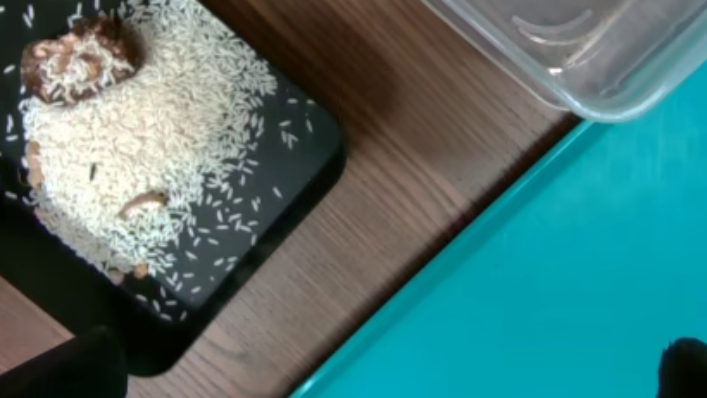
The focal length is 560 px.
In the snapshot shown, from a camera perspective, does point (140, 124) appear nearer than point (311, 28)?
No

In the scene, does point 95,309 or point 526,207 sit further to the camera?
point 95,309

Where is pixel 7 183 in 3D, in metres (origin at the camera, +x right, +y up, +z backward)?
(-0.202, 0.010, -0.341)

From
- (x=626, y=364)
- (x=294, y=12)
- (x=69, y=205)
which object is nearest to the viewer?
(x=294, y=12)

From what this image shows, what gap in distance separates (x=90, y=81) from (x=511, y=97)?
22.0 centimetres

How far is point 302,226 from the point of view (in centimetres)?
32.7

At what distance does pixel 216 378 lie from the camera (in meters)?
0.361

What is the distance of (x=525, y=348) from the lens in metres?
0.323

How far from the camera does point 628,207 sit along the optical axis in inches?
11.55

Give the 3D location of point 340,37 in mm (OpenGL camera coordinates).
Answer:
(-7, 87, -296)

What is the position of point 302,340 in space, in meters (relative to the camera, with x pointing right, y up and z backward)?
(-0.030, -0.084, -0.345)

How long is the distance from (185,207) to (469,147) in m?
0.165

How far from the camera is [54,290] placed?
12.84 inches

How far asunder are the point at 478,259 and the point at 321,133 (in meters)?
0.112

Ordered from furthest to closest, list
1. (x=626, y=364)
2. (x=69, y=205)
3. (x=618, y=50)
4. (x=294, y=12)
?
(x=69, y=205) > (x=626, y=364) > (x=294, y=12) > (x=618, y=50)

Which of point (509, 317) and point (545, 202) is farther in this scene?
point (509, 317)

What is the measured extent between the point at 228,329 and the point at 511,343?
0.169 metres

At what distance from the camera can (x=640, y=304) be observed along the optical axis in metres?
0.306

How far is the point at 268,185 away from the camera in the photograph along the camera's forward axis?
0.319m

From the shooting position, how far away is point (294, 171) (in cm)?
31.5

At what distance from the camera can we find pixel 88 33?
287mm

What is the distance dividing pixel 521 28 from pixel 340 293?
17.9 cm

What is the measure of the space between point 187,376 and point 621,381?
0.262 meters
